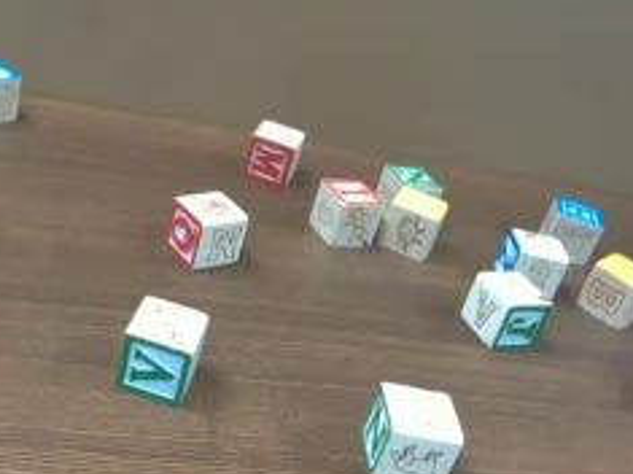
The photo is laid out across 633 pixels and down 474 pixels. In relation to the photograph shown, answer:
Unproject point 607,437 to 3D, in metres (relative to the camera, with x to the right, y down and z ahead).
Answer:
(0.137, 0.095, 0.436)

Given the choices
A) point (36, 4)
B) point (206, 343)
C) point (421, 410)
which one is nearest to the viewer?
point (421, 410)

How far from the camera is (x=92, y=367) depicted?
1.215 ft

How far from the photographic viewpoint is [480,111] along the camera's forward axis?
671 millimetres

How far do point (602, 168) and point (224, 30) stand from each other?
0.32 meters

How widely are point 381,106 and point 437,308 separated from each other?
0.684 feet

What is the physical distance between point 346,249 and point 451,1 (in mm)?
210

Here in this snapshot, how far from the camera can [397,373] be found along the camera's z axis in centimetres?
43.3

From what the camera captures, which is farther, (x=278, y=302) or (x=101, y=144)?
(x=101, y=144)

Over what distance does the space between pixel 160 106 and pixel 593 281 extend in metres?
0.31

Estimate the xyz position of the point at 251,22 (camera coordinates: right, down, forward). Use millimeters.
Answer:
(-45, -148, 599)

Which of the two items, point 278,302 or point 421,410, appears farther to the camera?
point 278,302

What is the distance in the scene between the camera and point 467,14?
0.63m

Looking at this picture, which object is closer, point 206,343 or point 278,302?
point 206,343

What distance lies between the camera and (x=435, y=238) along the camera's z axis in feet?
1.74

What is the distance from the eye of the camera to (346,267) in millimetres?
505

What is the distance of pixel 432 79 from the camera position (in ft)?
2.13

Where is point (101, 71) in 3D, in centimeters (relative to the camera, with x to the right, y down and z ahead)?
(-15.1, -11.6, 59.7)

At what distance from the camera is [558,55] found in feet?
2.15

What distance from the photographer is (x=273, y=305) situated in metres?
0.45

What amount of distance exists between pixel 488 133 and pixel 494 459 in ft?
1.11

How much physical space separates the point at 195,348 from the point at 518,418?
16.6 cm

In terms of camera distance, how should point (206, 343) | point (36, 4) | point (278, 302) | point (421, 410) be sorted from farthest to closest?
point (36, 4) → point (278, 302) → point (206, 343) → point (421, 410)
